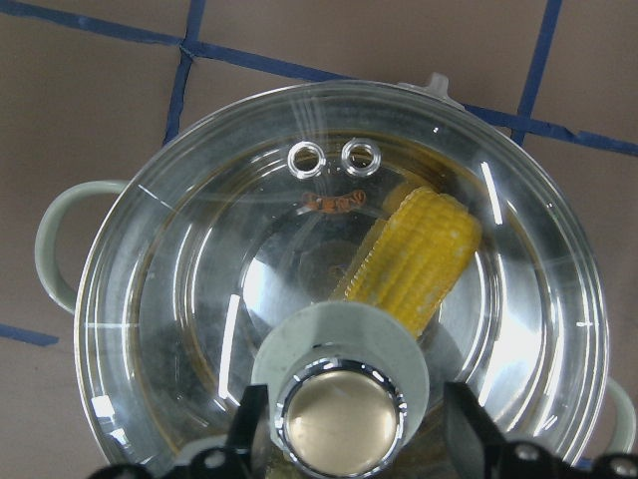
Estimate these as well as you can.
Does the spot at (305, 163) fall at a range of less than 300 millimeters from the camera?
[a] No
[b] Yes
b

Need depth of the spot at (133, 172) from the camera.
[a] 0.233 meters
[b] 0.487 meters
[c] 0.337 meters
c

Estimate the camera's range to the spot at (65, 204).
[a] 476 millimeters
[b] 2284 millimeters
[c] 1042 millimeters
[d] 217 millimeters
d

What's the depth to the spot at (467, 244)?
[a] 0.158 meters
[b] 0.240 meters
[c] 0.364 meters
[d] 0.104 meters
b

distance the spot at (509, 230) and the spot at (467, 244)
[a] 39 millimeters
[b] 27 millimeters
b

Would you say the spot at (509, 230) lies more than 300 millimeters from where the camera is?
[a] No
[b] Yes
a

